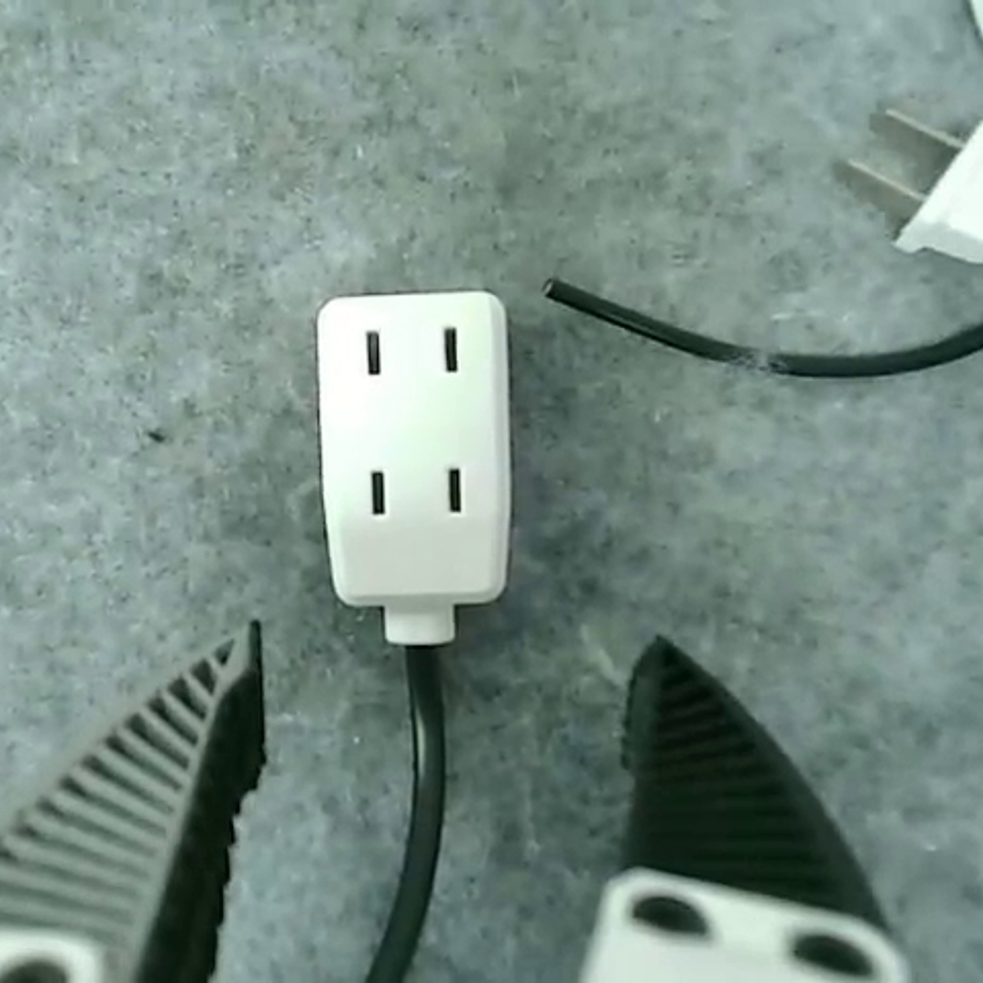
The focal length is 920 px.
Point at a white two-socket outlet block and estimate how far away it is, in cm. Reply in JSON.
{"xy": [410, 363], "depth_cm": 14.3}
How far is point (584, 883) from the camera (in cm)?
15.8
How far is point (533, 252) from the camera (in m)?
0.171
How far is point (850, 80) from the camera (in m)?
0.175
